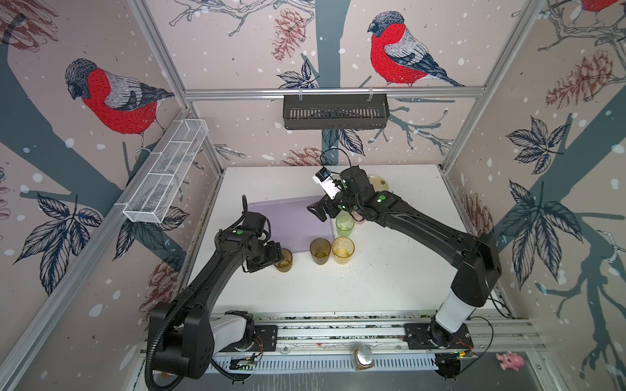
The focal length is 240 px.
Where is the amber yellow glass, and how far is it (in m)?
(343, 248), 0.930 m
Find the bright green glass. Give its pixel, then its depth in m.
(344, 224), 0.989 m
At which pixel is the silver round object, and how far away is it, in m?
(362, 359), 0.621 m
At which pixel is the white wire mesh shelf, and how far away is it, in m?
(165, 169), 0.797 m
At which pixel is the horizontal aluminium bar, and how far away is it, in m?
(281, 93), 0.932 m
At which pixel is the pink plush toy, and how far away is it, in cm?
(509, 360), 68.3 cm
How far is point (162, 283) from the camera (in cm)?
82.1
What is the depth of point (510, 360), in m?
0.68
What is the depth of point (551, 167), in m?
0.68
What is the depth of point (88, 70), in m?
0.59
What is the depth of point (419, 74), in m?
0.92
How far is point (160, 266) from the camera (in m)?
0.83
